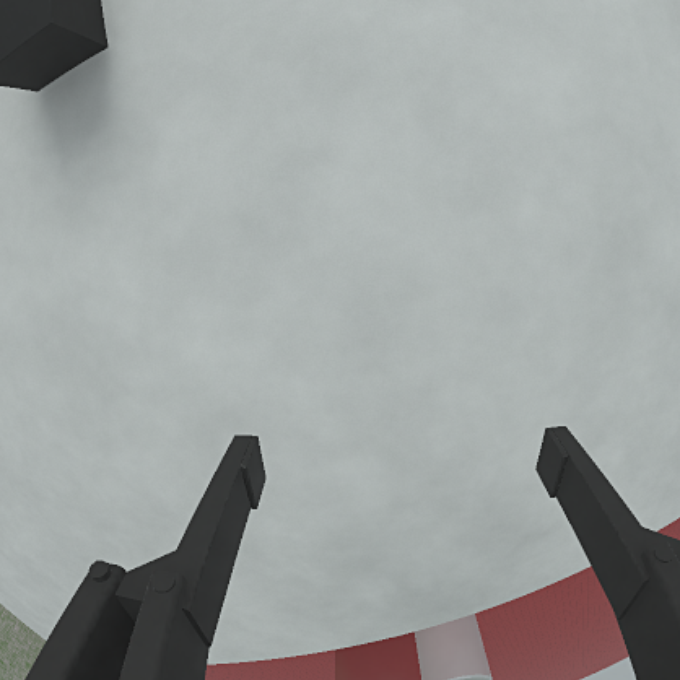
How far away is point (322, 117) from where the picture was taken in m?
0.17

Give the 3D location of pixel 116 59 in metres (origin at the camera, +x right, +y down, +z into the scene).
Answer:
(-0.119, -0.146, 0.158)

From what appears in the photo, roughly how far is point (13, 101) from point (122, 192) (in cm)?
10.6

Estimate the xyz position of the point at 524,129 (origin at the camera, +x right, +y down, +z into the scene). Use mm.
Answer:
(89, -106, 172)

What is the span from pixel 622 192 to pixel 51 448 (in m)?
0.41

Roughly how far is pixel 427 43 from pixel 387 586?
14.70 inches

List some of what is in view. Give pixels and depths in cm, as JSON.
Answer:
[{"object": "block", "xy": [57, 41], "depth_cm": 12.4}]

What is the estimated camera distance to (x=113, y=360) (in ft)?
0.72

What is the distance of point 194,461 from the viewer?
9.73 inches

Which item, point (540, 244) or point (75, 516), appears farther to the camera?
point (75, 516)

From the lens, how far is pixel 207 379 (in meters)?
0.23

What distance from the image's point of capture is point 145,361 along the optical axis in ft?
0.72

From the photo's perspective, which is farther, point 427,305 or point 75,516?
point 75,516

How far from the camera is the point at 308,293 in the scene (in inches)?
8.11

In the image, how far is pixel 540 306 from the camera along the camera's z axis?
0.21 m

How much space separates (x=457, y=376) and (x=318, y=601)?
0.24 meters

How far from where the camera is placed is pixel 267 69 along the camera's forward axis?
164 mm
